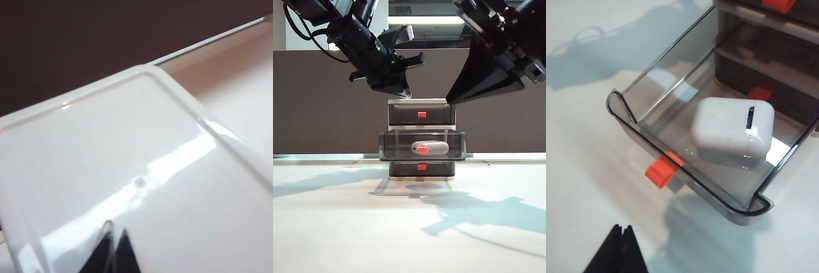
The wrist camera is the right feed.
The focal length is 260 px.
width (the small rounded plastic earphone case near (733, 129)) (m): 0.055
